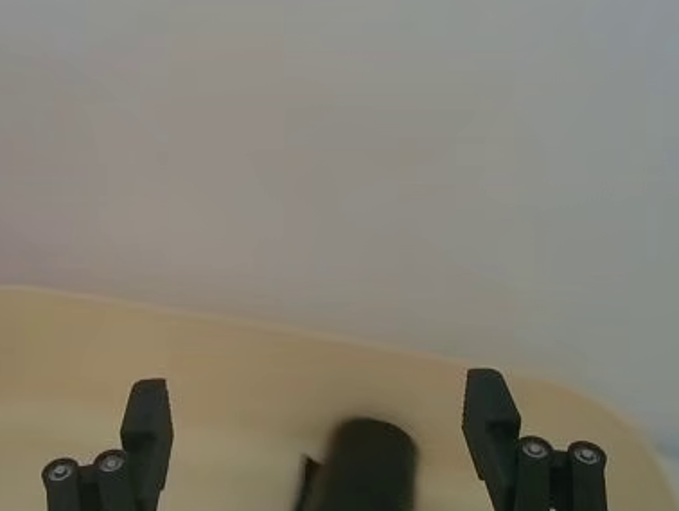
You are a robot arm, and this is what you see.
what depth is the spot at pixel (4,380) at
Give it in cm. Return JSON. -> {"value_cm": 35.5}
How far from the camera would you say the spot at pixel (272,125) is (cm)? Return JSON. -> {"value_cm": 33.5}
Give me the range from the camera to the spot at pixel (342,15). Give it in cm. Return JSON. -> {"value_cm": 29.8}
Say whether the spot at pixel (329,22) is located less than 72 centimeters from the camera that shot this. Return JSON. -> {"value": true}
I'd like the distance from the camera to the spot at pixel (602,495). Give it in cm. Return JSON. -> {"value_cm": 14.4}
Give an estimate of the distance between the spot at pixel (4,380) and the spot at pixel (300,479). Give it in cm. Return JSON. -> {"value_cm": 16.1}
